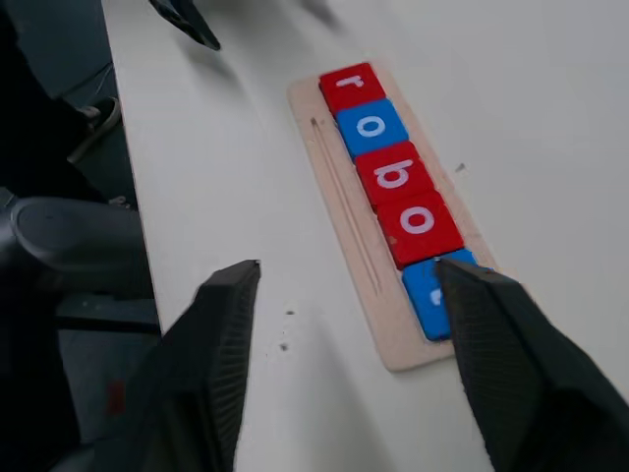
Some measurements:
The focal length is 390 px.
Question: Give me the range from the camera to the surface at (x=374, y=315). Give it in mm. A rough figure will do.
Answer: ~165 millimeters

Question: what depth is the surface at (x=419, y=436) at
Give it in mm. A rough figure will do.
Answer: ~143 millimeters

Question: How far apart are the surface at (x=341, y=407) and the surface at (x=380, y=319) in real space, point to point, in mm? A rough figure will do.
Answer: ~39 millimeters

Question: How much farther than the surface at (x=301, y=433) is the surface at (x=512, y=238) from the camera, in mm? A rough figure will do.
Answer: ~23 millimeters

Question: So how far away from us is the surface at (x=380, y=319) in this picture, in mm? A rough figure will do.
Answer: ~164 millimeters

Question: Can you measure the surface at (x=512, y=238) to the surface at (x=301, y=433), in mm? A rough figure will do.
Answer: ~122 millimeters

